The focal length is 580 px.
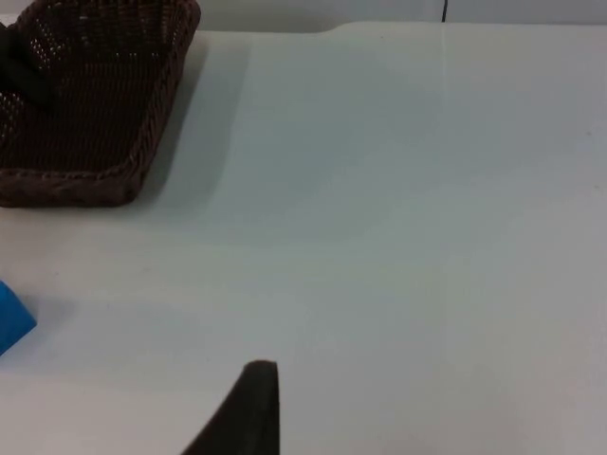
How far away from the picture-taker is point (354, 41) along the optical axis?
0.691 meters

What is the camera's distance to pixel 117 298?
464 millimetres

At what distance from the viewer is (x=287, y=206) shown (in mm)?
522

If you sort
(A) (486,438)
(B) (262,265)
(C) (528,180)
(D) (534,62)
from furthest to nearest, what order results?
1. (D) (534,62)
2. (C) (528,180)
3. (B) (262,265)
4. (A) (486,438)

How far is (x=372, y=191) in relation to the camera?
1.735 feet

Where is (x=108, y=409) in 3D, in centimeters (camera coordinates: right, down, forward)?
(-13.5, 11.5, 40.4)

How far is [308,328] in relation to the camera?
439 millimetres

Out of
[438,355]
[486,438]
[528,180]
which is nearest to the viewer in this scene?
[486,438]

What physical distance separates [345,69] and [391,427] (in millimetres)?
417

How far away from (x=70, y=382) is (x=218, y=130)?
290mm

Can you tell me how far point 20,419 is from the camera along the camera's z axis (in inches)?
15.85

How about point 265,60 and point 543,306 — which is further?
point 265,60

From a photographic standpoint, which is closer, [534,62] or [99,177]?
[99,177]

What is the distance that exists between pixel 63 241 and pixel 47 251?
0.015 metres

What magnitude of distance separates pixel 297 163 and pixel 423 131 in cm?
13.3

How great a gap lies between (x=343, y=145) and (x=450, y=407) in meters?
0.280

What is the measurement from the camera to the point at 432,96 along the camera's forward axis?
617 millimetres

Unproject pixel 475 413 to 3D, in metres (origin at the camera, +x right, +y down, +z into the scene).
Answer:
(0.116, 0.114, 0.391)

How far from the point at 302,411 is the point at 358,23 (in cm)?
50.5

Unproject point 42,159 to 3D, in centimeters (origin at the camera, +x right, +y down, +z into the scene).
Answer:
(-25.0, -8.1, 56.1)

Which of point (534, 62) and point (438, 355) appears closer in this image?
point (438, 355)

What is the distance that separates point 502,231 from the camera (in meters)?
0.492

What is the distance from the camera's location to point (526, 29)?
692mm
